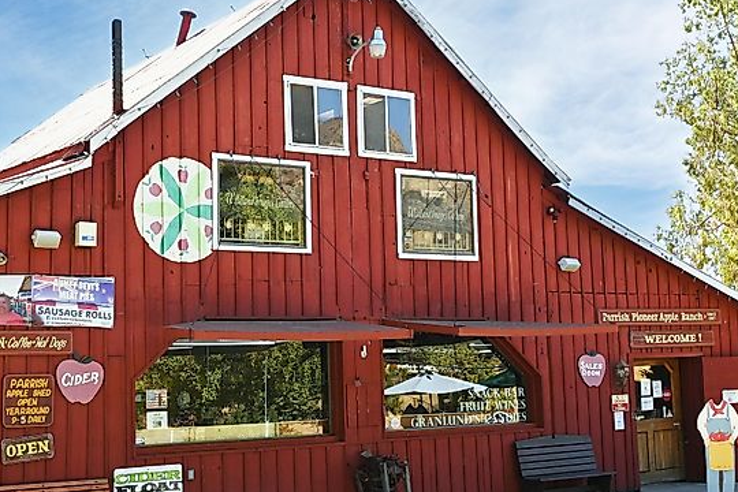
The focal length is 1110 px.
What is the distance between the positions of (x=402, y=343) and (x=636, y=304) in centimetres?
415

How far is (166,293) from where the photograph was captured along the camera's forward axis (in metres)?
12.8

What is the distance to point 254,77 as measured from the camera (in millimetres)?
13854

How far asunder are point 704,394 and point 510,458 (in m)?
3.73

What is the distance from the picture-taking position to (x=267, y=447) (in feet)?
43.6

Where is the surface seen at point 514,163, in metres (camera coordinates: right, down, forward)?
(2.09, -1.19, 16.00)

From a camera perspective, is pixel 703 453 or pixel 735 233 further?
pixel 735 233

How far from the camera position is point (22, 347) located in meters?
11.7

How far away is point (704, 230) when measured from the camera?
988 inches

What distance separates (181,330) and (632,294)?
7.62m

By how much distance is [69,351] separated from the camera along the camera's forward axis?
12.0 m

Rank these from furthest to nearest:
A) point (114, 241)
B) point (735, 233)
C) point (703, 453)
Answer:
point (735, 233), point (703, 453), point (114, 241)

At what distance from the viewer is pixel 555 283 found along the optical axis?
1605 cm

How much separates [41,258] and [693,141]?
16.5 metres

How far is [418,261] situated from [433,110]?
2167 millimetres

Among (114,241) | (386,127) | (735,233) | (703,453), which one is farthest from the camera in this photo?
(735,233)

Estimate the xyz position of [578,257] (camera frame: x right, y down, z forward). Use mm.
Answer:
(3073, 170, 16339)

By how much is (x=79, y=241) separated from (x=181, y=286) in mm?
1355

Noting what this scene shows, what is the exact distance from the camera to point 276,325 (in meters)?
12.7

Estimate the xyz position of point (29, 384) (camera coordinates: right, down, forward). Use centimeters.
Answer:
(-364, 148, 1174)

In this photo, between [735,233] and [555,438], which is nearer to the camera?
[555,438]

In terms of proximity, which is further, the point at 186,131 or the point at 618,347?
the point at 618,347

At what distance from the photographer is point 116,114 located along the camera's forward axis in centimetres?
1285
